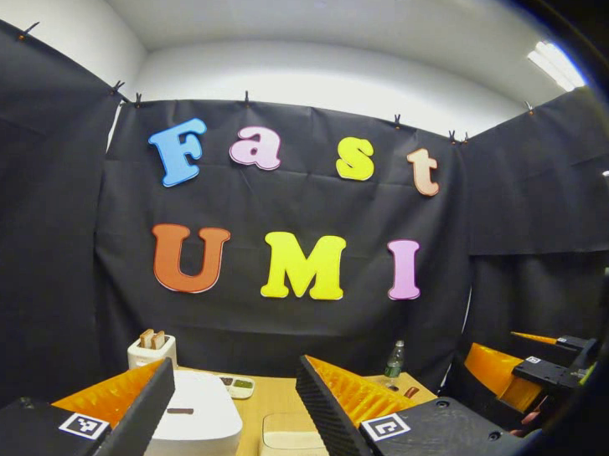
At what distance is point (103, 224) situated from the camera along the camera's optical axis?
82.8cm

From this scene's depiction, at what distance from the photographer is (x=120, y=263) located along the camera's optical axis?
2.726 feet

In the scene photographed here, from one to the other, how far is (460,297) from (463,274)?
0.119 metres

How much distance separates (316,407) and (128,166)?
46.10 inches

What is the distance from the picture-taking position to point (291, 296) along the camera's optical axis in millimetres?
1006

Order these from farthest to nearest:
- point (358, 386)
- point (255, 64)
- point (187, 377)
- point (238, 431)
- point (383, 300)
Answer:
point (255, 64)
point (383, 300)
point (187, 377)
point (238, 431)
point (358, 386)

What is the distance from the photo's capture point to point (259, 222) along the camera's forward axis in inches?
40.81

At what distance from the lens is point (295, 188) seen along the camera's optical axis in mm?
1083

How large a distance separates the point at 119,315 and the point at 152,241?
14.84 inches

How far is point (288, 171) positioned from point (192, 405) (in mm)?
980

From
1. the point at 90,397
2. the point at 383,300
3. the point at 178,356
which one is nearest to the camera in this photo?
the point at 90,397

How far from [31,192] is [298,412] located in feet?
3.713

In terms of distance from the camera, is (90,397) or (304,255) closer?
(90,397)

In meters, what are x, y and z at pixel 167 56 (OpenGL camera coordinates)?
(-0.971, 1.614, -1.513)

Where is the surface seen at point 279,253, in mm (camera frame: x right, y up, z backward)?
(-97, -111, -1031)

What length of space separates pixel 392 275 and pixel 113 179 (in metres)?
1.232

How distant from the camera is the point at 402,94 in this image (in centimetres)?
135.4

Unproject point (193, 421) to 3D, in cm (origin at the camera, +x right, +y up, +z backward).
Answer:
(-16.2, -36.0, -29.9)

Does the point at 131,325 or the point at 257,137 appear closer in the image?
the point at 131,325

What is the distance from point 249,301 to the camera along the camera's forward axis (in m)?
0.962

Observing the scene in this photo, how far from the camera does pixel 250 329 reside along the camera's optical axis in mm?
931

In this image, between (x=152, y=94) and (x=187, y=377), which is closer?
(x=187, y=377)

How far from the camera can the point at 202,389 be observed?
0.419 metres
